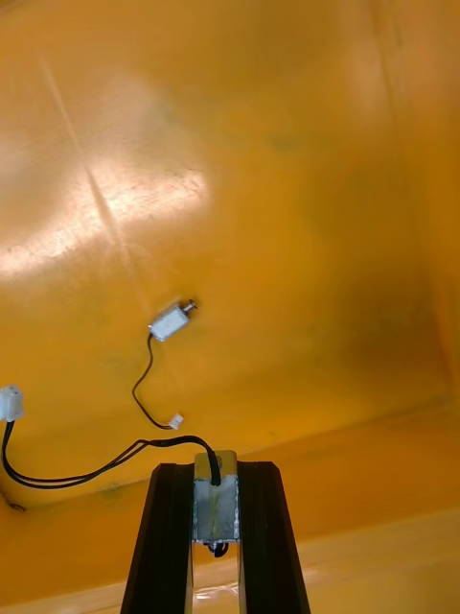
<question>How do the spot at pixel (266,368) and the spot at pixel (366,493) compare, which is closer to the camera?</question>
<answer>spot at pixel (366,493)</answer>
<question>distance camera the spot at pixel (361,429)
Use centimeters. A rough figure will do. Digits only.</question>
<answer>23</answer>
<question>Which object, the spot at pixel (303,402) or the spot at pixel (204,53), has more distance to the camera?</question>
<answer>spot at pixel (303,402)</answer>
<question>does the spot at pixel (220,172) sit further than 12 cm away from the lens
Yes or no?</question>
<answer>yes</answer>
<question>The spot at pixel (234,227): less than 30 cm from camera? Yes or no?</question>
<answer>yes</answer>
